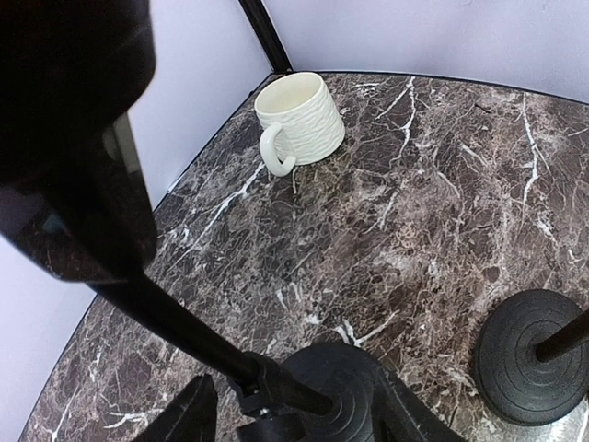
The distance from the camera to the spot at (219, 171) exceeds that to the spot at (110, 358) by 12.5 centimeters.
From the lens, the spot at (553, 247) is about 22.0 centimeters away.
Between the spot at (282, 28) and the spot at (412, 360), the nearer to the camera turns out to be the spot at (412, 360).
The distance from the spot at (219, 171) to the spot at (110, 358) is 31.2 centimeters.
In the real scene, the spot at (478, 372) and the spot at (282, 28) are separated by 65.6 centimeters, point to point.
